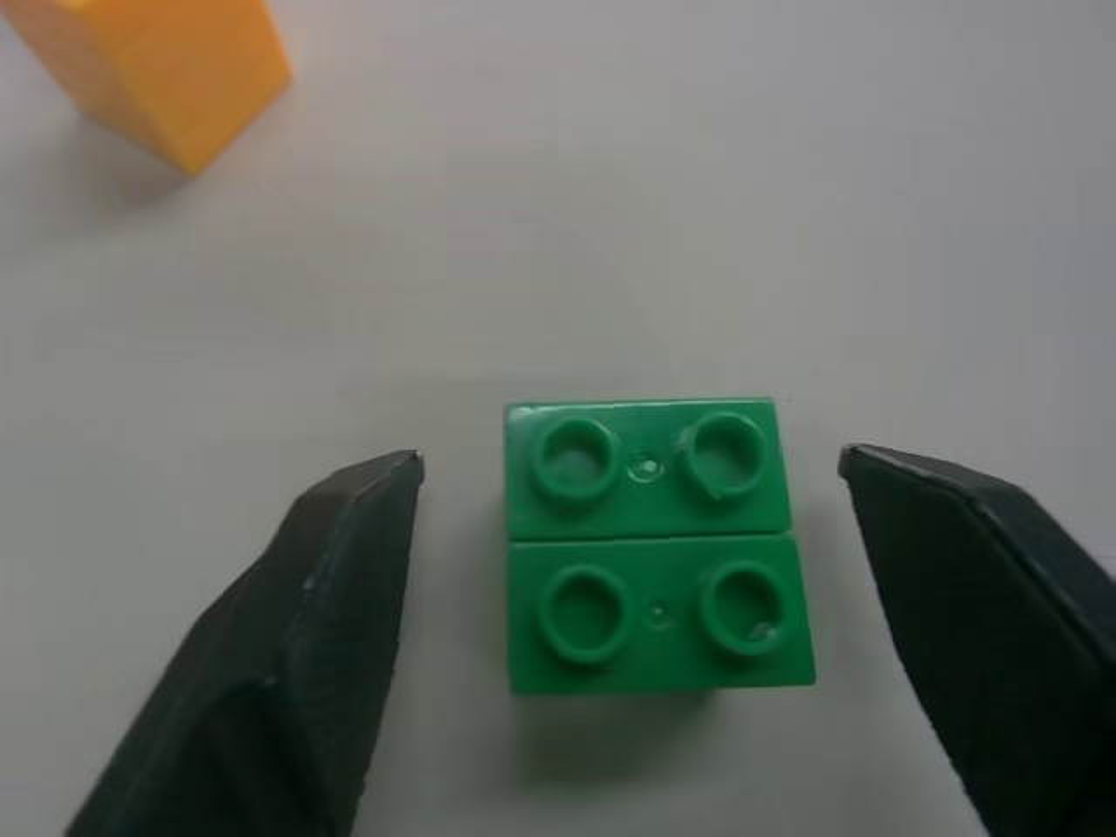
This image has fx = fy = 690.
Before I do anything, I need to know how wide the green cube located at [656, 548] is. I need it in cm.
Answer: 3.6
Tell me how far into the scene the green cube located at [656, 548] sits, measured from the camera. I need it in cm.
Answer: 8.6
